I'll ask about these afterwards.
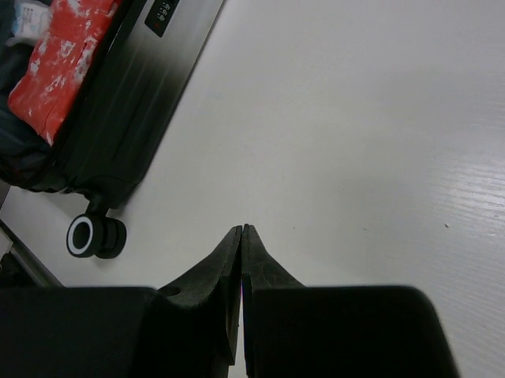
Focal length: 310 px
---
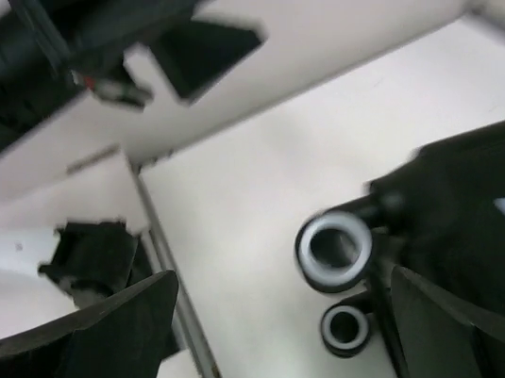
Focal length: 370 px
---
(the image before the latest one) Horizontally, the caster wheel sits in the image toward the left.
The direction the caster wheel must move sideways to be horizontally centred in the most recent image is left.
